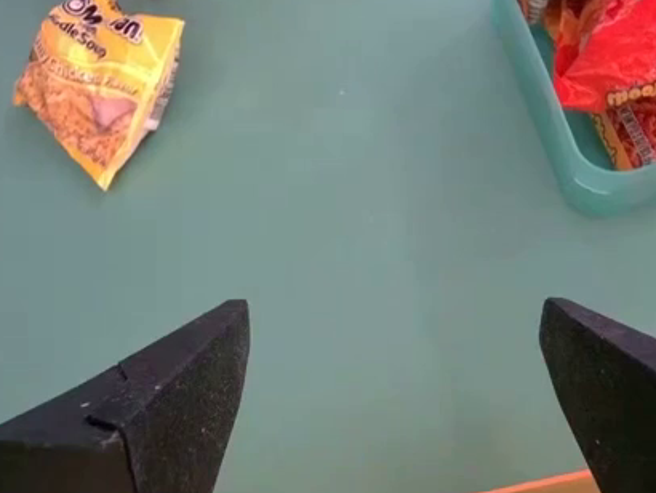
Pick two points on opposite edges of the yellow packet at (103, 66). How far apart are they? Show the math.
True size ≈ 10.3 cm
Endpoints: (58, 139), (137, 15)
Size in the image = sqrt((137 - 58)^2 + (139 - 15)^2) = 147 px
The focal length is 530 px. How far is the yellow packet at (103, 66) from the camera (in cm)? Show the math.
Distance = focal length * true size / size in the image = 530 * 10.3 / 147 = 37.1 cm
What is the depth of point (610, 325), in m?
0.092
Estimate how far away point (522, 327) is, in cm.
28.0
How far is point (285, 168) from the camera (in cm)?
34.5
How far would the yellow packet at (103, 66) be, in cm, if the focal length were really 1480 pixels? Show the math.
Distance = focal length * true size / size in the image = 1480 * 10.3 / 147 = 103.7 cm
